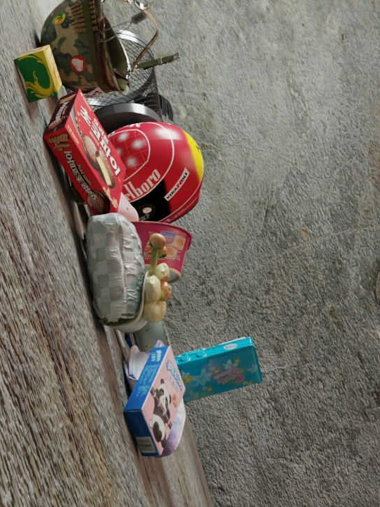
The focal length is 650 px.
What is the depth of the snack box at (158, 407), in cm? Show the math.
Edge pixels: (157, 344), (157, 456)
Actual size across the view ≈ 16.9 cm
Size in pixels = 456 - 344 = 112 px
Distance = focal length · actual size / size in pixels = 650 · 16.9 / 112 = 98.1 cm
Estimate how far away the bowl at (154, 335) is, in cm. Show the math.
Edge pixels: (135, 341), (167, 332)
Actual size across the view ≈ 7.8 cm
Size in pixels = √((167 - 135)² + (341 - 332)²) = 33 px
Distance = focal length · actual size / size in pixels = 650 · 7.8 / 33 = 153.6 cm
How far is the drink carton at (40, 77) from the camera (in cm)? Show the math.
Edge pixels: (30, 50), (46, 98)
Actual size across the view ≈ 7.0 cm
Size in pixels = √((46 - 30)² + (98 - 50)²) = 51 px
Distance = focal length · actual size / size in pixels = 650 · 7.0 / 51 = 89.2 cm
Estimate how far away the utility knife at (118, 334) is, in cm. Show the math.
Edge pixels: (85, 246), (132, 344)
Actual size across the view ≈ 17.7 cm
Size in pixels = √((132 - 85)² + (344 - 246)²) = 109 px
Distance = focal length · actual size / size in pixels = 650 · 17.7 / 109 = 105.6 cm
